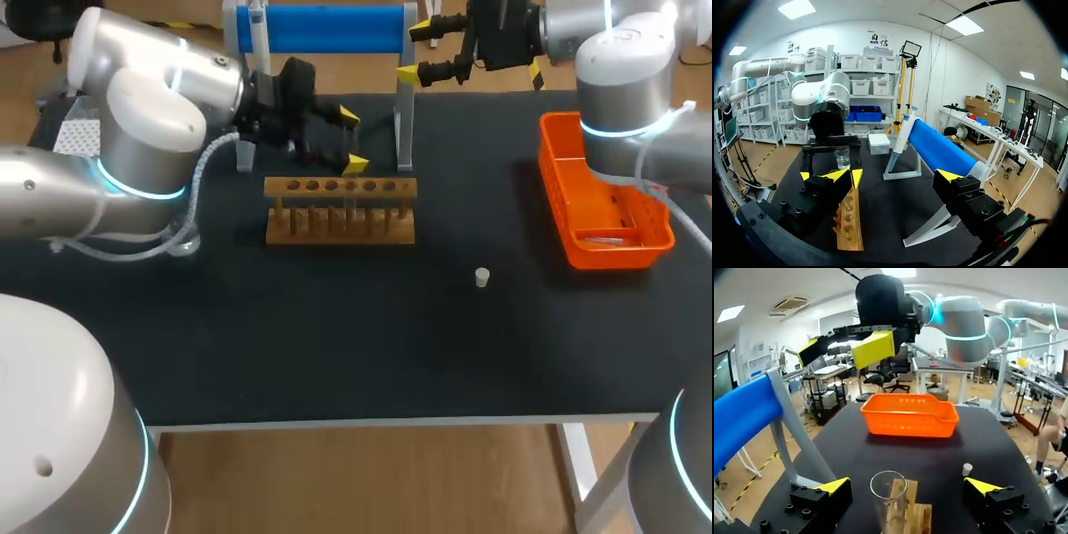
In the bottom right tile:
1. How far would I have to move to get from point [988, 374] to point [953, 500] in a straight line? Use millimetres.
4863
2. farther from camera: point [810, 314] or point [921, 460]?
point [810, 314]
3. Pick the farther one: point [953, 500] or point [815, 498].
point [953, 500]
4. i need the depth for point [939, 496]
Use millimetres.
256
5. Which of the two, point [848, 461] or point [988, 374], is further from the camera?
point [988, 374]
